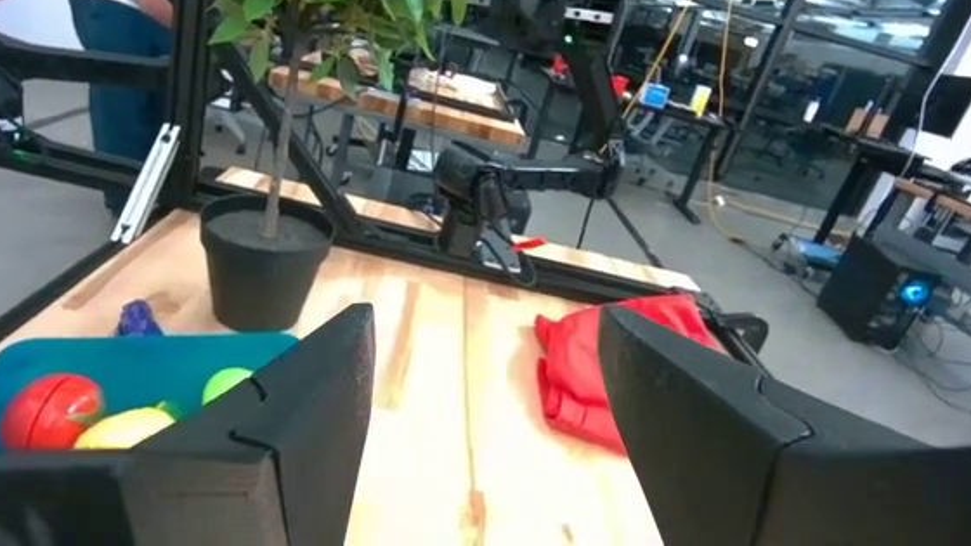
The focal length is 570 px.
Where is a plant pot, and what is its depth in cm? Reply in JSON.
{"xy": [264, 269], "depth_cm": 47.4}
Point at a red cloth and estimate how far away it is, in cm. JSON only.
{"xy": [567, 370], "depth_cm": 54.4}
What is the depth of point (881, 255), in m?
3.00
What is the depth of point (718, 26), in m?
4.21
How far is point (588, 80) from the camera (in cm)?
76.4
